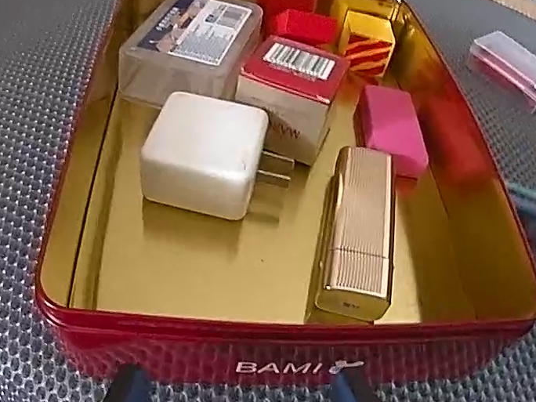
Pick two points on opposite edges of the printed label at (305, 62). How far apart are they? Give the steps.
Actual span: about 3.5 cm
Edge pixels: (266, 51), (332, 71)
Span in pixels = sqrt((332 - 266)^2 + (71 - 51)^2) = 69 px
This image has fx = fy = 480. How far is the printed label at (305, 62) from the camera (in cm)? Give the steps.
Depth = focal length * actual span / span in pixels = 480 * 3.5 / 69 = 24.3 cm
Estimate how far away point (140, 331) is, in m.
0.138
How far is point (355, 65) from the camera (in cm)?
30.4
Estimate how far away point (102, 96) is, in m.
0.222
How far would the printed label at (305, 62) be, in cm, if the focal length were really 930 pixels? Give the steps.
Depth = focal length * actual span / span in pixels = 930 * 3.5 / 69 = 47.2 cm
